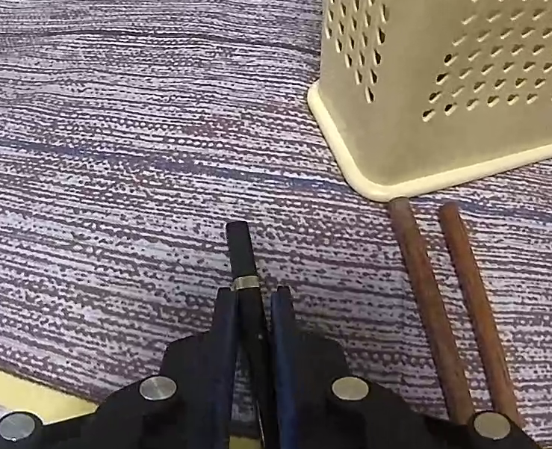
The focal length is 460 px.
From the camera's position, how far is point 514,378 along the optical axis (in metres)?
0.12

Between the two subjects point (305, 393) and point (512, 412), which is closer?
point (305, 393)

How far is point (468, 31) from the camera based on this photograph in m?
0.10

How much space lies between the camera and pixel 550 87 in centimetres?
13.0

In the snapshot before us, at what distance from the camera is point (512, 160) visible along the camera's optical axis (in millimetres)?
162

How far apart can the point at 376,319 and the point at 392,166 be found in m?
0.05

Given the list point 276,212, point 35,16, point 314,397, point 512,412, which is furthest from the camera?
point 35,16

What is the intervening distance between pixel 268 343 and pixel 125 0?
20.0 cm

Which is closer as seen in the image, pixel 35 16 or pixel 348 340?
pixel 348 340

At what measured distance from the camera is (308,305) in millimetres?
133

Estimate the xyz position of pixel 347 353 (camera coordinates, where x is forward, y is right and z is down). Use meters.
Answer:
(0.126, 0.021, 0.037)

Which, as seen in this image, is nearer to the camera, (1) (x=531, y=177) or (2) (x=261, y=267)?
(2) (x=261, y=267)

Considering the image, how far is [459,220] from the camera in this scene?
5.74 inches

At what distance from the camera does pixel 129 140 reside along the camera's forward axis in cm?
16.5

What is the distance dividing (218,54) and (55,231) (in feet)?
0.35

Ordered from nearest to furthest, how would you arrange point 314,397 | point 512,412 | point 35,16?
1. point 314,397
2. point 512,412
3. point 35,16

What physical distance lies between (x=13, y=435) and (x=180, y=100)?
0.14 meters

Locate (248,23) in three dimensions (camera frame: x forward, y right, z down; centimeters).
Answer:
(20.9, -1.3, -9.8)

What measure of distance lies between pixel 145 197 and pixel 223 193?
2.7 cm

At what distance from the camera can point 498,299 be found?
136 mm

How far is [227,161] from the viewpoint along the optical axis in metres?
0.16

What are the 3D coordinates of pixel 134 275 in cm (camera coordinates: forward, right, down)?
(13.6, -4.3, 1.6)

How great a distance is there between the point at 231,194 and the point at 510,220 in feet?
0.33
